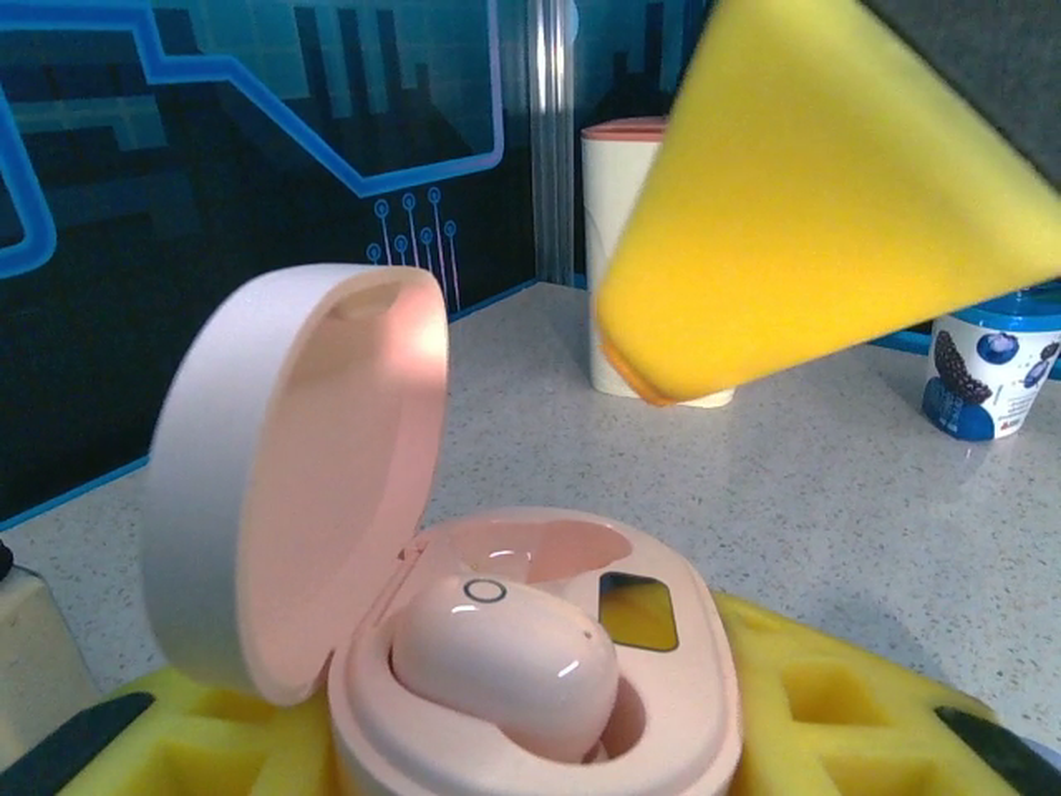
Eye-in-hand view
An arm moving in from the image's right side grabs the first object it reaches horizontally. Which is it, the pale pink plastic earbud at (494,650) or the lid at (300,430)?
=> the pale pink plastic earbud
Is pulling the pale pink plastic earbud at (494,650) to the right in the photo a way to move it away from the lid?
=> yes
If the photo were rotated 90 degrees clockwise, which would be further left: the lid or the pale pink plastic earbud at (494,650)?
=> the pale pink plastic earbud
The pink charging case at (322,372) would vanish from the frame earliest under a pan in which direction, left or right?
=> right
